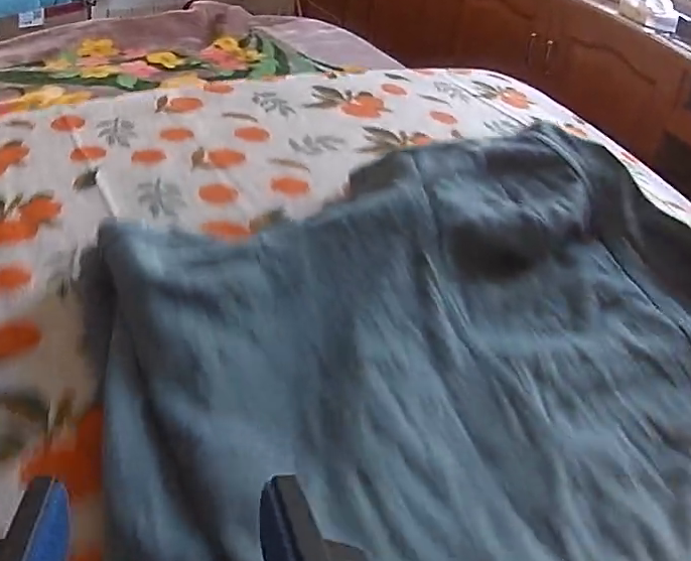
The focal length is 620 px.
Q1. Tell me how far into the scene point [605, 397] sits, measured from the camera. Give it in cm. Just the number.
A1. 23.7

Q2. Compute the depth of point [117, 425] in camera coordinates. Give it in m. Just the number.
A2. 0.172

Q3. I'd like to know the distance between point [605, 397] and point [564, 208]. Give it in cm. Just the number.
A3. 11.0

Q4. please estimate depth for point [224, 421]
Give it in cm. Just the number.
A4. 18.3

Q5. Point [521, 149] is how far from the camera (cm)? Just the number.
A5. 32.9

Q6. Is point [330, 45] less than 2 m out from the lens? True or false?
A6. True

